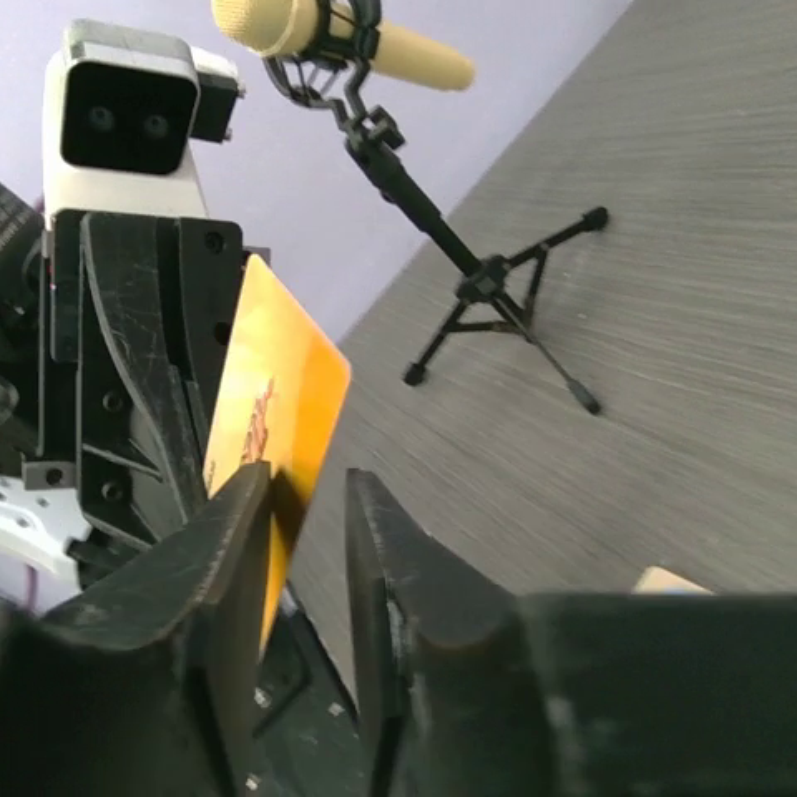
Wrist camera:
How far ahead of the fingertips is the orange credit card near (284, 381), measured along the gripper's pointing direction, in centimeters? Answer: About 1.4cm, forward only.
